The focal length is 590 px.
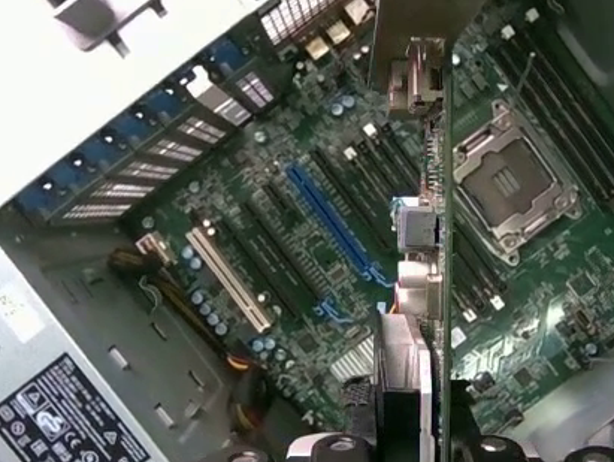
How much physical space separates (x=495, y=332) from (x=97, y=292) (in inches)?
10.29

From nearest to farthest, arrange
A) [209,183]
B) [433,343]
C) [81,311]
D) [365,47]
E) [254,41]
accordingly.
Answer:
1. [433,343]
2. [81,311]
3. [254,41]
4. [365,47]
5. [209,183]

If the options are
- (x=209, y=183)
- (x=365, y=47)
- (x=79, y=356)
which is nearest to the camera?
(x=79, y=356)

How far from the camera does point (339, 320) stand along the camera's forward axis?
0.411 metres

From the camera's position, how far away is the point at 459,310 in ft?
1.337

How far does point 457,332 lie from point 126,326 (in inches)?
8.67

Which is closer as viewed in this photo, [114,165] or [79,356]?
[79,356]

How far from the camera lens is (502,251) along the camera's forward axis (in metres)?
0.404

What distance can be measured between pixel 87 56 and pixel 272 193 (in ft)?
0.573

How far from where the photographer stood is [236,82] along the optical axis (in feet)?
1.067

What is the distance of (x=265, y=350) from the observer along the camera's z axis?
421mm

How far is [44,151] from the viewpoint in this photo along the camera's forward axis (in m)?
0.281

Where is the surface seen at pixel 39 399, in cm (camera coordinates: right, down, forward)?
(-12.5, 7.9, 29.0)

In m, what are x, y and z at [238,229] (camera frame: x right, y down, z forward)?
(-0.047, -0.001, 0.422)

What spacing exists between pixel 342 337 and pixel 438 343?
29.1 centimetres

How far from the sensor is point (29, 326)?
0.289 m

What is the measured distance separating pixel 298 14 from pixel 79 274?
0.643ft

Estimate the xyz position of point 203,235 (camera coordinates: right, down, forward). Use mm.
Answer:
(-69, 3, 411)

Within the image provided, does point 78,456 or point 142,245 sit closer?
point 78,456

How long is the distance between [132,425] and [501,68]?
0.321 metres

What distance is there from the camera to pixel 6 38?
0.455 meters

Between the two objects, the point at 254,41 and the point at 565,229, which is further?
the point at 565,229

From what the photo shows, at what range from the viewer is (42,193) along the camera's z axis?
1.032 ft
